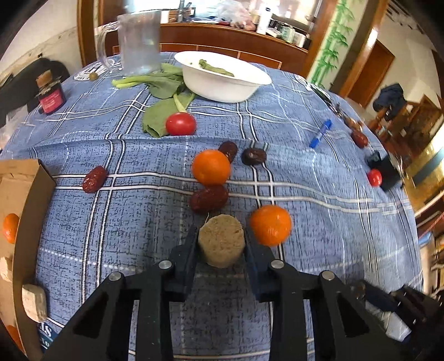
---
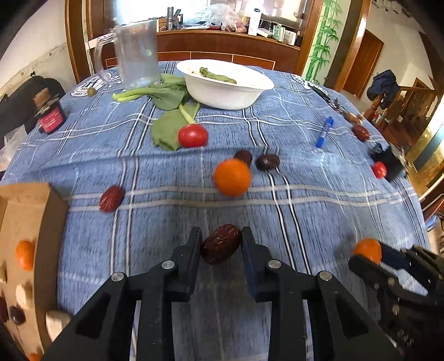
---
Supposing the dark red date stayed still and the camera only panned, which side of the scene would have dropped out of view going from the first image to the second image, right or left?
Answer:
right
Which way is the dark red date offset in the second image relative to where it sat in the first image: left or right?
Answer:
right
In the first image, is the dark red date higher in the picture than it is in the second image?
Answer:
yes
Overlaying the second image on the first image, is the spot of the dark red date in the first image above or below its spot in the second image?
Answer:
above
